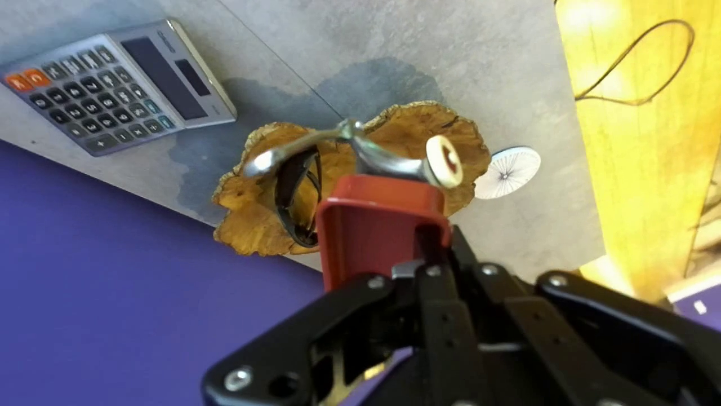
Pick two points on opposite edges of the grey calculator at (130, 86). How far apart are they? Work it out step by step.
Actual size ≈ 13.8 cm
Edges: (37, 111), (207, 66)
Size in pixels = √((207 - 37)² + (111 - 66)²) = 176 px
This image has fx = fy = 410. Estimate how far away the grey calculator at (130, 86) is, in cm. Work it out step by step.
Depth = focal length × actual size / size in pixels = 410 × 13.8 / 176 = 32.1 cm
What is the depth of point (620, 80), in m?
1.710
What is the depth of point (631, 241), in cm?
319.1
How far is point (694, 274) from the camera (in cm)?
431.5
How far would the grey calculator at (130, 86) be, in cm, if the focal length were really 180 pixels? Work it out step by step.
Depth = focal length × actual size / size in pixels = 180 × 13.8 / 176 = 14.1 cm
